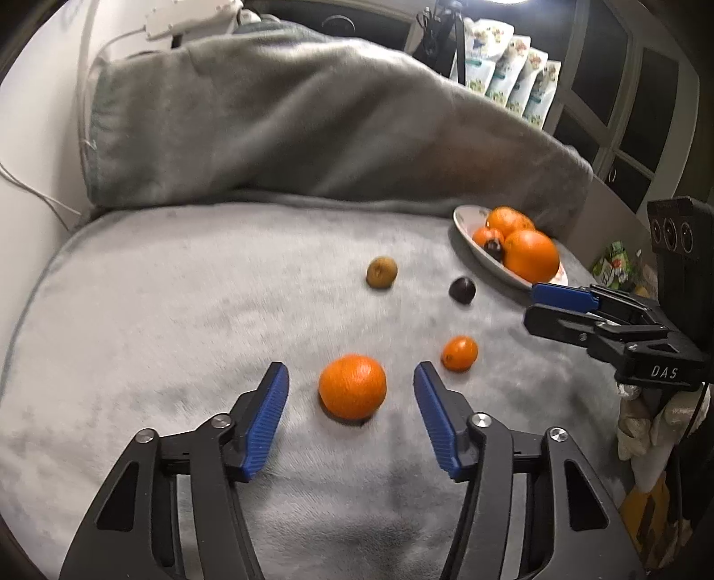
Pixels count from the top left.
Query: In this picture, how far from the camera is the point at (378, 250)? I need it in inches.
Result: 10.6 inches.
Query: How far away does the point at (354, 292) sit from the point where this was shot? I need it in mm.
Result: 221 millimetres.
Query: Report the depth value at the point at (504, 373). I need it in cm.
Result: 18.8 centimetres.
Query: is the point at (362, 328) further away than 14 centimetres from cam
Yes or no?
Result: Yes.
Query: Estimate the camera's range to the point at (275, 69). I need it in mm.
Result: 189 millimetres.
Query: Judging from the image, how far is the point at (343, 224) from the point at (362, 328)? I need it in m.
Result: 0.141 metres.
